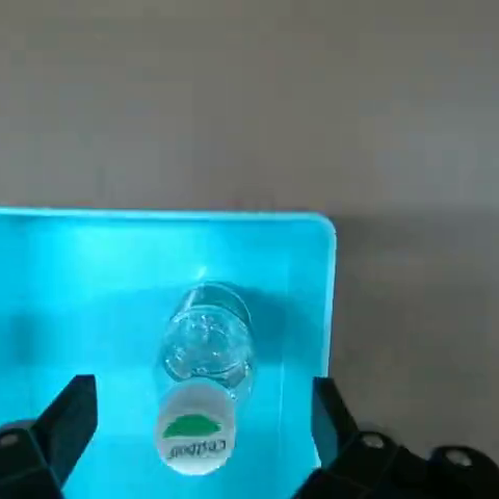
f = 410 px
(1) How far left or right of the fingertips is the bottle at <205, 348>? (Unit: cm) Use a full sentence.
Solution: The off-center distance of the bottle at <205, 348> from the gripper centerline is 0.4 centimeters to the left.
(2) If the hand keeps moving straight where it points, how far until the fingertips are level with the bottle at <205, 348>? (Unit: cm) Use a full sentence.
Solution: Along where the gripper points, the separation between its tips and the bottle at <205, 348> is 5.0 centimeters.
